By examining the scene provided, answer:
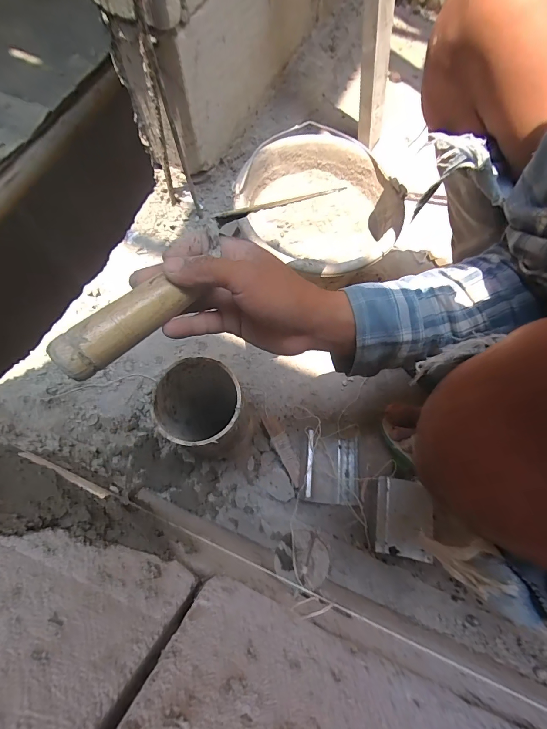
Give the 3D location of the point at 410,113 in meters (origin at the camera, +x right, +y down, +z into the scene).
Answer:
(0.374, -0.683, 0.912)

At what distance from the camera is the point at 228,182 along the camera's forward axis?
651 mm

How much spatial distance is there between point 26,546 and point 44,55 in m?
1.069

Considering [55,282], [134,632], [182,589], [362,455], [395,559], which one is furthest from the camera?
[55,282]

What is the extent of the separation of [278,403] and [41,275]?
128.0cm

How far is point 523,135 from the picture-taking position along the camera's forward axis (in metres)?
0.281

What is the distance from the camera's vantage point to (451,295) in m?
0.286

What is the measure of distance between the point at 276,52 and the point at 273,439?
75.2 centimetres

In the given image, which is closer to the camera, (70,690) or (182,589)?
(70,690)

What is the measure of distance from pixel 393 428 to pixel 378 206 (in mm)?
339

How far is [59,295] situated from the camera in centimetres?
143.6

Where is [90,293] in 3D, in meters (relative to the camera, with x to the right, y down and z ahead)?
(-0.309, -0.120, 0.568)

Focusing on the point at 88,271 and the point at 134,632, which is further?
the point at 88,271

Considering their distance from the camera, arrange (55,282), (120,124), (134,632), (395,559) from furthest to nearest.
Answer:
(55,282)
(120,124)
(395,559)
(134,632)

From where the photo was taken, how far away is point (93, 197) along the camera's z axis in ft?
3.554

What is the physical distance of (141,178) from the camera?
3.407ft

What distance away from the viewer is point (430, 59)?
1.006 ft

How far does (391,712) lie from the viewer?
128mm

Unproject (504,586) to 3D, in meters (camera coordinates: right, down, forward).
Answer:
(0.130, 0.124, 0.188)

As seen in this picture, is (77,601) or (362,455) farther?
(362,455)

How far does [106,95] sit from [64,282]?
2.844ft

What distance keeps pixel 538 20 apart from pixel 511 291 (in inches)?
7.54

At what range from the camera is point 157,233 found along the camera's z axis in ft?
2.041
